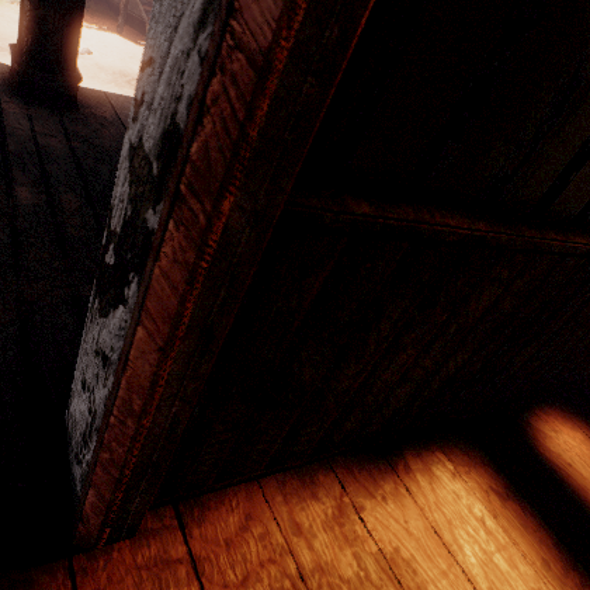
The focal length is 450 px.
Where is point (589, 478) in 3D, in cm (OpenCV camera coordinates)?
(117, 73, 192)

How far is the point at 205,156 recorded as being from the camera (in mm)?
478

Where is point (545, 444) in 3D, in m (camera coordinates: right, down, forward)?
(1.04, 0.62, 1.98)

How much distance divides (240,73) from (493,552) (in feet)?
5.02

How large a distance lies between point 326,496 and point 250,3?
1.24 meters

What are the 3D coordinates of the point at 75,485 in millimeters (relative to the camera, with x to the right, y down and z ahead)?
(-503, 430, 998)

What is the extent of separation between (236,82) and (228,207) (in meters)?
0.14

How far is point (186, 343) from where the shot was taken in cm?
65

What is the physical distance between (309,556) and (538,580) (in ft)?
2.46

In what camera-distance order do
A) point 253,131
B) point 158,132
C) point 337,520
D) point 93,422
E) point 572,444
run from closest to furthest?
point 253,131 → point 158,132 → point 93,422 → point 337,520 → point 572,444

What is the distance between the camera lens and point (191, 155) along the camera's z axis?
1.57ft

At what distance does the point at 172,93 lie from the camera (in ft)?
1.82

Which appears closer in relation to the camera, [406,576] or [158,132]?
[158,132]

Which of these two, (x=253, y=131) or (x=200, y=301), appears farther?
(x=200, y=301)

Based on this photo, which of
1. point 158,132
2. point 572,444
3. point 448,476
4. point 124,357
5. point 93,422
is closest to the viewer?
point 158,132

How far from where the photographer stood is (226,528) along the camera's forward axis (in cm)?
111

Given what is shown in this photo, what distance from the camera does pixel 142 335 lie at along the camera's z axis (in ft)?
2.03

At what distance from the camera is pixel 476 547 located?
55.1 inches

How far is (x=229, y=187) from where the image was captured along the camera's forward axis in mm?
503

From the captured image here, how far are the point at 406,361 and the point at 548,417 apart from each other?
4.40ft

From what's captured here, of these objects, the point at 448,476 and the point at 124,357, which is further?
the point at 448,476

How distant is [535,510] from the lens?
64.4 inches

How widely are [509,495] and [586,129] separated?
1.25m
